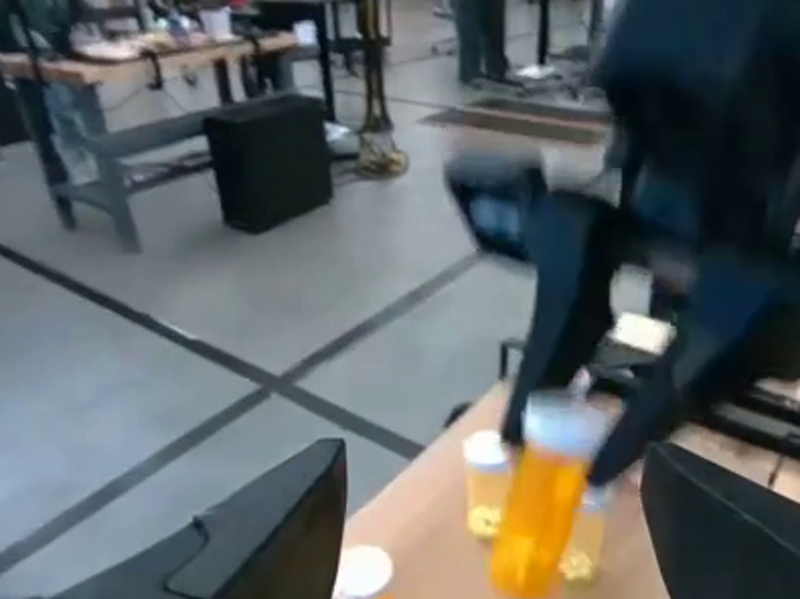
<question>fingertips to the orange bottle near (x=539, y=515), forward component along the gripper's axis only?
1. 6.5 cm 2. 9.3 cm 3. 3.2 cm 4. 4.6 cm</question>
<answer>1.</answer>
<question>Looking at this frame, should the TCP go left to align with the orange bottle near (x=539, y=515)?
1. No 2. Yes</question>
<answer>1.</answer>
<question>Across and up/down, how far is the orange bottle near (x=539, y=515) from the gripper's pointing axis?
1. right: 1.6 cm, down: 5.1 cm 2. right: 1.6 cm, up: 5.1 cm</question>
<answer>1.</answer>
